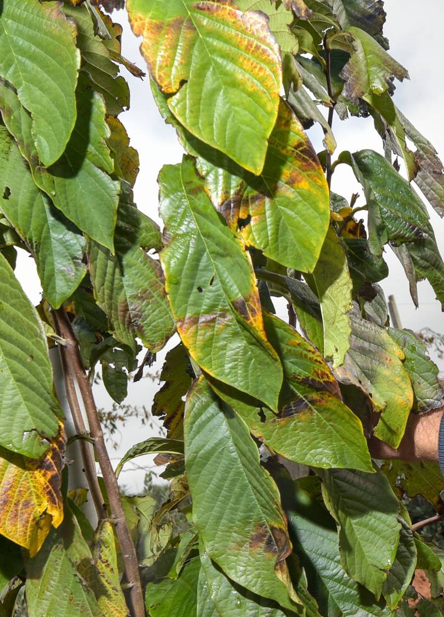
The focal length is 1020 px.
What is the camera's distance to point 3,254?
3.64 ft

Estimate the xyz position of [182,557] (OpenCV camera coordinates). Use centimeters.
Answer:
(-5, 30, 120)

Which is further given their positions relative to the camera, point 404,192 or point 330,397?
point 404,192

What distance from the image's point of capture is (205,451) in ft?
3.44

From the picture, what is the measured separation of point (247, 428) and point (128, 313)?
0.60ft

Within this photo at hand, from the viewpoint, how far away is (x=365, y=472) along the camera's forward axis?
3.74 feet

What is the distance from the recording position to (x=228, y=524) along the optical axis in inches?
40.3

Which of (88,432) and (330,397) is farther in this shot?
(88,432)

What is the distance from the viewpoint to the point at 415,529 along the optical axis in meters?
1.49

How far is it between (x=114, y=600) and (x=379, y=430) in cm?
36

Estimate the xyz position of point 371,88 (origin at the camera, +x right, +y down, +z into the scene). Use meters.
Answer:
(0.16, -0.24, 1.18)

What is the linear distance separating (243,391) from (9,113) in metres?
0.37

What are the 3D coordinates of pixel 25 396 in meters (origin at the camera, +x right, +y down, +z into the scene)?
(-0.19, 0.09, 0.99)

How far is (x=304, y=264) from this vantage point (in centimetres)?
100

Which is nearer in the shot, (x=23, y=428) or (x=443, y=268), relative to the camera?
(x=23, y=428)

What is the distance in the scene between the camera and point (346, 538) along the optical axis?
44.1 inches

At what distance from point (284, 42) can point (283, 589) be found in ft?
1.80

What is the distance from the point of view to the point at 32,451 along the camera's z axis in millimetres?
976

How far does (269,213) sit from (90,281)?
0.30 m

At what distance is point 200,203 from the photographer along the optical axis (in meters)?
1.03

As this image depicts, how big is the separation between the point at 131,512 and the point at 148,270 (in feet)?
1.46
